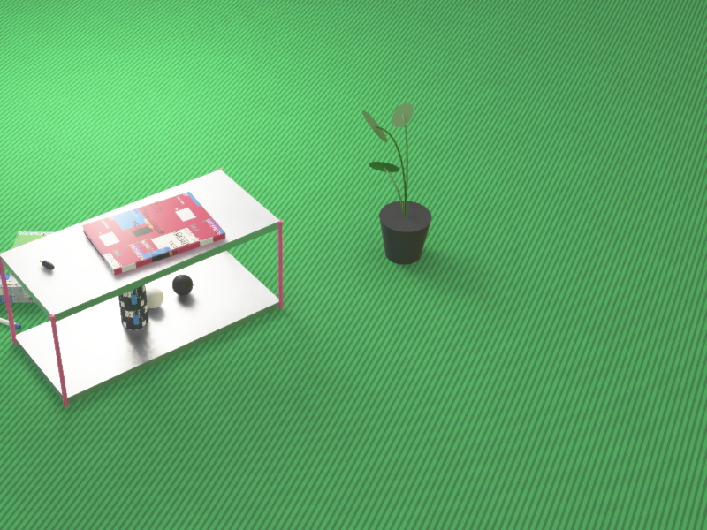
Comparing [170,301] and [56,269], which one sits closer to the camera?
[56,269]

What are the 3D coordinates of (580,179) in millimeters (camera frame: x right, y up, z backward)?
(520, 196, -2956)

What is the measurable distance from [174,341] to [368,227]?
0.548m

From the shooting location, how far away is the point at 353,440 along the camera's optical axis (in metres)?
2.296

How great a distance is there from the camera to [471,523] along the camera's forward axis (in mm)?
2154

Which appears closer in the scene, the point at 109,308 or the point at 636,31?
the point at 109,308

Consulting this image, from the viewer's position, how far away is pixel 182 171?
2937mm

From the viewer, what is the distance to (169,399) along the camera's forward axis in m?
2.363

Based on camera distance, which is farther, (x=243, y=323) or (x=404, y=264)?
(x=404, y=264)

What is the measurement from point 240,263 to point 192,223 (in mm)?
294

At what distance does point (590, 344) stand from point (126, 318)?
35.40 inches

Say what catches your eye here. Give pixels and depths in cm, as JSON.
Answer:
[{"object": "book", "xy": [152, 232], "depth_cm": 237.9}]

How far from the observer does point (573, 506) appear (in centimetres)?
218.9

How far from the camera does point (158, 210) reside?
2434 millimetres

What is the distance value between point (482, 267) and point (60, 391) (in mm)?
903

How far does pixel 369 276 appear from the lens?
2.660 metres

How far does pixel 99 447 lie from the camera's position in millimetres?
2265

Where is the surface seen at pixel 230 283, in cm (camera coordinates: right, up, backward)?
(-24.9, -3.8, -260.1)
